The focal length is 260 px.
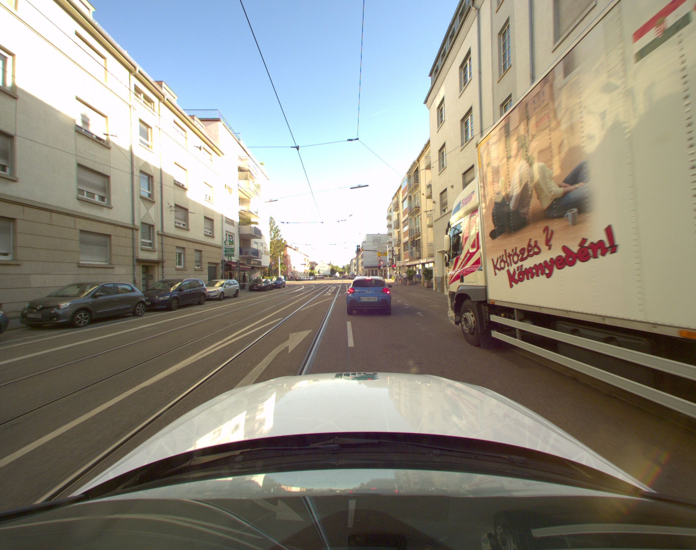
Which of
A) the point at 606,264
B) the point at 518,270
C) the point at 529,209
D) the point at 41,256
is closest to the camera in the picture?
the point at 606,264

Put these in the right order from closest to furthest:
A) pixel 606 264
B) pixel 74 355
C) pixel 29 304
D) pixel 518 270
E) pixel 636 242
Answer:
pixel 636 242 → pixel 606 264 → pixel 518 270 → pixel 74 355 → pixel 29 304

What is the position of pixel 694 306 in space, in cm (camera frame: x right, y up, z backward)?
(244, -23, -186)

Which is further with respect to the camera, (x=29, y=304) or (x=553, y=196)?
(x=29, y=304)

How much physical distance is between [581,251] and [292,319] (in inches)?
307

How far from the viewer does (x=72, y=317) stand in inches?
347

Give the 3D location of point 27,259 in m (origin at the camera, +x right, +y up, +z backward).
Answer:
(-13.29, 0.55, -10.64)

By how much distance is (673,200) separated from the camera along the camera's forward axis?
1956 millimetres

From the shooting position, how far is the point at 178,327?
8.13 meters

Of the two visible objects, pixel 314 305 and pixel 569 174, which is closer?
pixel 569 174

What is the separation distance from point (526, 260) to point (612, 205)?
1266mm

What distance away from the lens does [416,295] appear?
1837 cm

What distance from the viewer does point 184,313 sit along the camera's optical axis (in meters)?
11.6

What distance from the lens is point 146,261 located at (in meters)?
17.0

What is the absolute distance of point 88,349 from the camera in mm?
5767

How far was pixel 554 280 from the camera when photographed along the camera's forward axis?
3126 mm

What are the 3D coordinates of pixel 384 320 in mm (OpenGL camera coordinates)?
(1062, -1530, -8604)

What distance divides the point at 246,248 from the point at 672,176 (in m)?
38.0

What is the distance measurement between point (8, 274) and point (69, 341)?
690 centimetres

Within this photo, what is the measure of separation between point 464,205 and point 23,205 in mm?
16522

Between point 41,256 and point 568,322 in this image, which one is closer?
point 568,322

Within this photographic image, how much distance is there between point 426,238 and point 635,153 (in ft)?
83.8

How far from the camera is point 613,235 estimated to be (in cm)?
240
